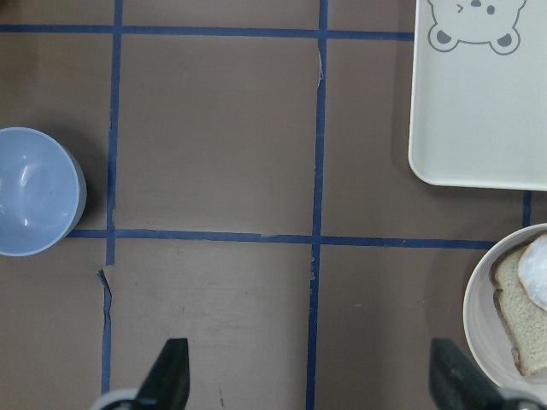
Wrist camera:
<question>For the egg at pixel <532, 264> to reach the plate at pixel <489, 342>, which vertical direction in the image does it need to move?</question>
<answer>Down</answer>
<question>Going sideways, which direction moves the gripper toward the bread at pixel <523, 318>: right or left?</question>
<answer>Right</answer>
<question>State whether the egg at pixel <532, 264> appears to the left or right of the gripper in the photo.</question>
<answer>Right</answer>
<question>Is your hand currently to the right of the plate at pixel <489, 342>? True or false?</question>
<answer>False</answer>
